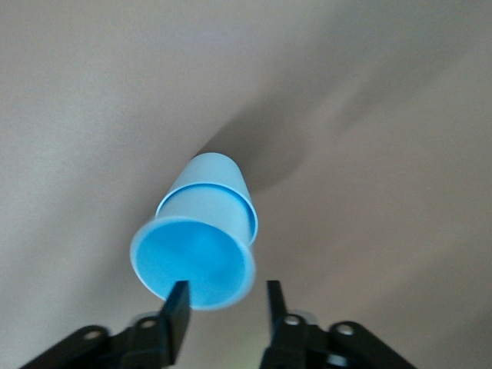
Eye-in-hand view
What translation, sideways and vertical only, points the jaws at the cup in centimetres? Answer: 2.6 to the left / 2.2 up
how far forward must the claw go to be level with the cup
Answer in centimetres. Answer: 5.0
